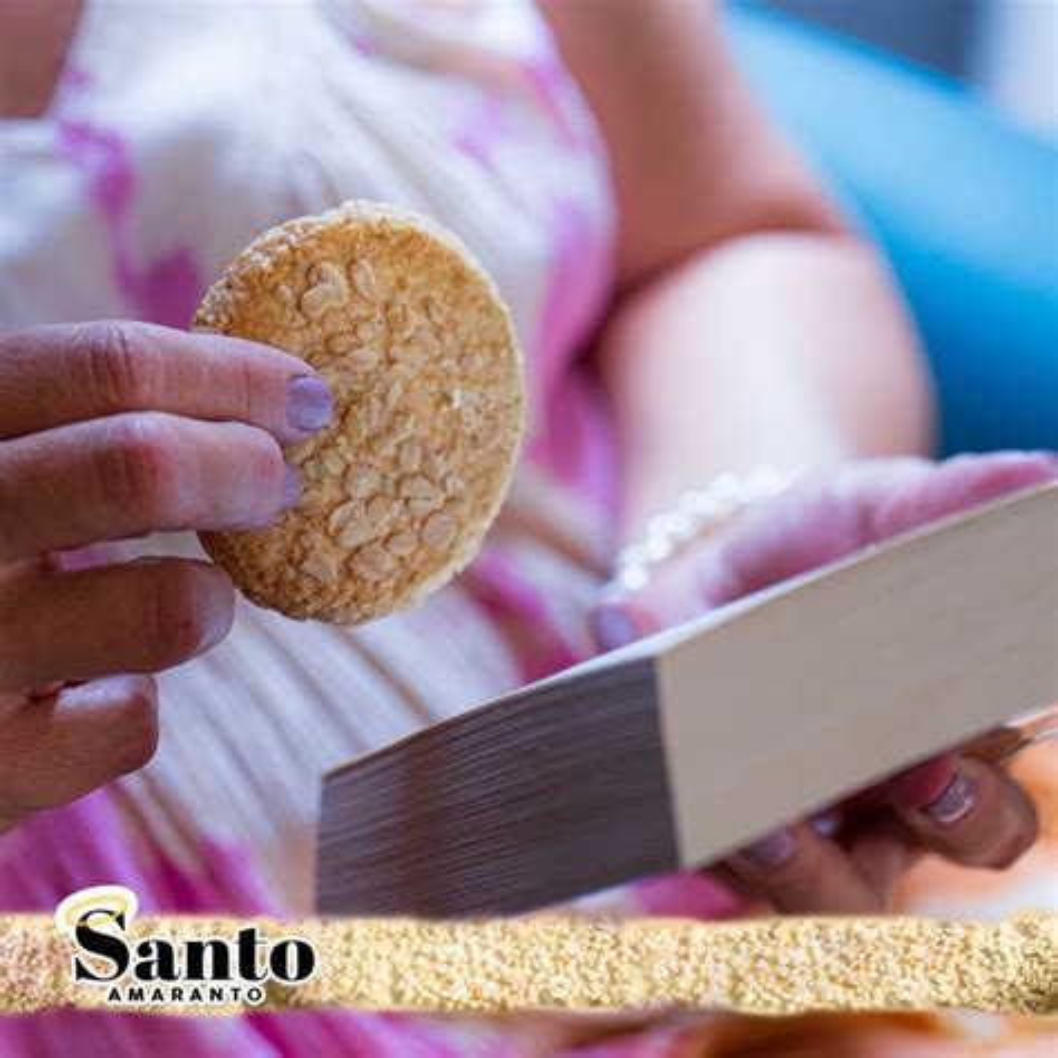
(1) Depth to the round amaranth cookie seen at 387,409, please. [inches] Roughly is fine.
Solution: About 19 inches.
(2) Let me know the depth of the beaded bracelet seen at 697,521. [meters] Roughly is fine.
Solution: About 0.65 meters.
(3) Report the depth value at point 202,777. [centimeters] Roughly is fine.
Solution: About 52 centimeters.
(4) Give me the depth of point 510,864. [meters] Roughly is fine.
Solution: About 0.48 meters.
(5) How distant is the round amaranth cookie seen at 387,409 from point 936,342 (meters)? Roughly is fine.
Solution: About 0.36 meters.
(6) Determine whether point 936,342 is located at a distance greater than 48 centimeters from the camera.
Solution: Yes.
